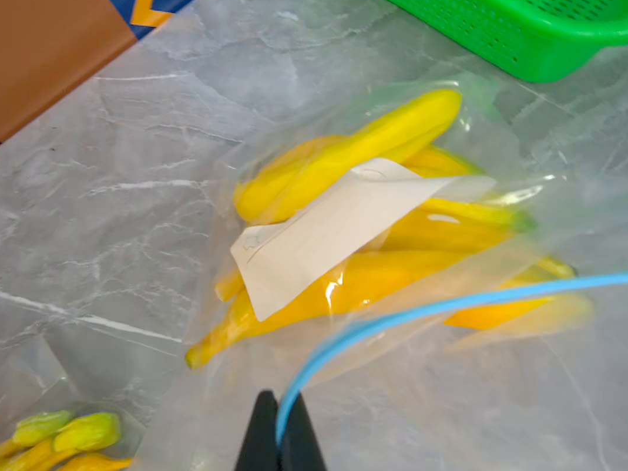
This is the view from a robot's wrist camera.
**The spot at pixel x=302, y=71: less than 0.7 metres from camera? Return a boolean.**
true

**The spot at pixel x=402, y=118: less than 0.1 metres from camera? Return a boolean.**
false

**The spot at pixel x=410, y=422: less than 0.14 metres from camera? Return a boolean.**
false

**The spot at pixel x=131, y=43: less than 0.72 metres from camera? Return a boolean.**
true

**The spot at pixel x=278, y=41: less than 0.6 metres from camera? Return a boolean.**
true

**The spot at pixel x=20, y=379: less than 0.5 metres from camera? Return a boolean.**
true

